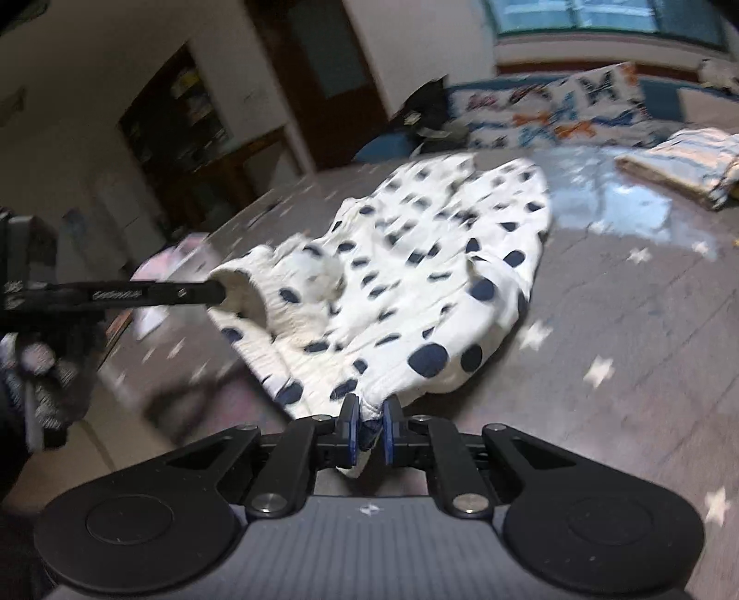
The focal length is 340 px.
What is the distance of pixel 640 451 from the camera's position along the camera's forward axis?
142 millimetres

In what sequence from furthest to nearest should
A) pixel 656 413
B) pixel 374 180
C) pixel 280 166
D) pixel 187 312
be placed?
pixel 280 166
pixel 374 180
pixel 187 312
pixel 656 413

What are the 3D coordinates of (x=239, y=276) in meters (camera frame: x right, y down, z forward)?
(-0.099, -0.034, 0.250)

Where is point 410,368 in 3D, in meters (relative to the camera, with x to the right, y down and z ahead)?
(0.020, 0.023, 0.164)

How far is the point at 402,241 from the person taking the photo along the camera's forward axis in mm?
375

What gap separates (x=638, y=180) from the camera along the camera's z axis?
35.1 cm

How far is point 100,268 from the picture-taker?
354.5 cm

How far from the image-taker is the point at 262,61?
7.059 feet

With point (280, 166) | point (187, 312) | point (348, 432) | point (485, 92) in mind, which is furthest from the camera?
point (280, 166)

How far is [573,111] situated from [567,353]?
1840mm

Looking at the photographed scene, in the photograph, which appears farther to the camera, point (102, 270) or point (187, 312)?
point (102, 270)

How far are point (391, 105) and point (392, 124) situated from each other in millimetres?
635

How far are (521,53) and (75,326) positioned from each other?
2.75m

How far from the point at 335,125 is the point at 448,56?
1.19 meters

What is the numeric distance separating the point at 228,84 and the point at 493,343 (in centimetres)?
342.5

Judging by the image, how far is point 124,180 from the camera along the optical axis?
3.56 meters

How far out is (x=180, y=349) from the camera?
40.3 cm

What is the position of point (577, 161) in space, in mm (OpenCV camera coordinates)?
(347, -265, 453)

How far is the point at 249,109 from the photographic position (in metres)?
2.57

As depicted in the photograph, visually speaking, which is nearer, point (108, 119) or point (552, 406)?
point (552, 406)

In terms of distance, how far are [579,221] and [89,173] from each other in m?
5.22

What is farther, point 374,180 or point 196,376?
point 374,180

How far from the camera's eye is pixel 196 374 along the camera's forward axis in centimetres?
34.7
